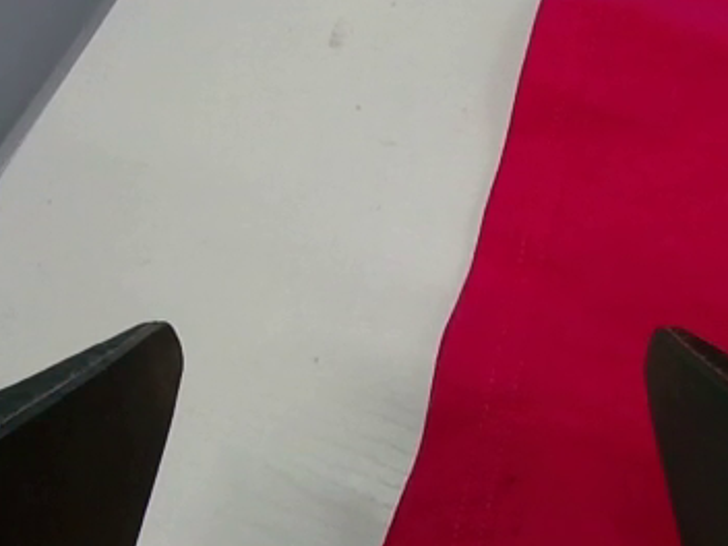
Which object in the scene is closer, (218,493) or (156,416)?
(156,416)

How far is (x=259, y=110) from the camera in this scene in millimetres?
287

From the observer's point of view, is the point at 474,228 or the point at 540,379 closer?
the point at 540,379

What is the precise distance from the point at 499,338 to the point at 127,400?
11.6 cm

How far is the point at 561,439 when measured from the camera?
0.670ft

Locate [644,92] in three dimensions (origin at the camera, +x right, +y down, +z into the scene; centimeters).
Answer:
(8.5, -5.5, 23.7)

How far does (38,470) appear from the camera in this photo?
10.4 cm

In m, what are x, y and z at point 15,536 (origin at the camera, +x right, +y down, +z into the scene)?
(-0.040, 0.031, 0.099)

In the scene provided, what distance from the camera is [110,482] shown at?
4.96 inches

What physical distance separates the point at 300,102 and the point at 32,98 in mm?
141

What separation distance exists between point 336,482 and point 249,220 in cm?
9.2

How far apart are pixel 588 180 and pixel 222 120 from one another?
131mm

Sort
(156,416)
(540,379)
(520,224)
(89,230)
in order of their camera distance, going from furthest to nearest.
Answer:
(89,230)
(520,224)
(540,379)
(156,416)

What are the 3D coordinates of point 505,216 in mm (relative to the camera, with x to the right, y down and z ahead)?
(42, -17, 238)

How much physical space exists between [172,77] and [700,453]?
0.805ft

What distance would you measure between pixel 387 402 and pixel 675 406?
10.7 centimetres

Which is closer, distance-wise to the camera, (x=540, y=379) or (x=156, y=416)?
(x=156, y=416)

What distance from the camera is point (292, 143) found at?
0.907 ft

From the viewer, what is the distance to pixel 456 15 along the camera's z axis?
28.4cm

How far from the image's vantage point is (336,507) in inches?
8.49

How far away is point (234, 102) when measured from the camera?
0.958 feet

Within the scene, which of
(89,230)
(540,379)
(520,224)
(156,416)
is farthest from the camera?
(89,230)

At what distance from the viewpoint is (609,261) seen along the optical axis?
221mm
